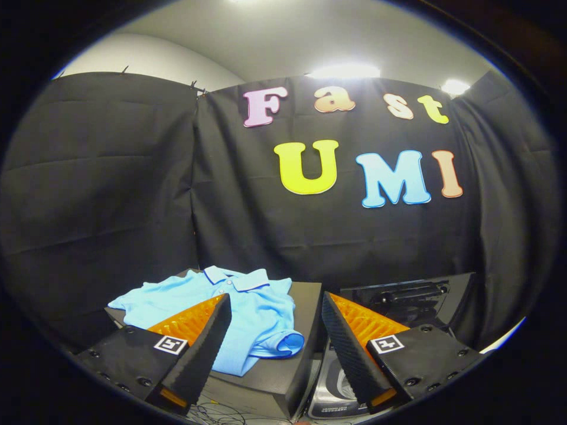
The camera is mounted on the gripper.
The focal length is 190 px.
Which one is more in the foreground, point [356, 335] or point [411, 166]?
point [356, 335]
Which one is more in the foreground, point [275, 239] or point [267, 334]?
point [267, 334]
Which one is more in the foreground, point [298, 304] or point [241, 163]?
point [298, 304]
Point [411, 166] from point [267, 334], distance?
102.7cm
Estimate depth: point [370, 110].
88.3cm
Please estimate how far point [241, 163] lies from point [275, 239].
50.6cm
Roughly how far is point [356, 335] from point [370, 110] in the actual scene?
119.7cm
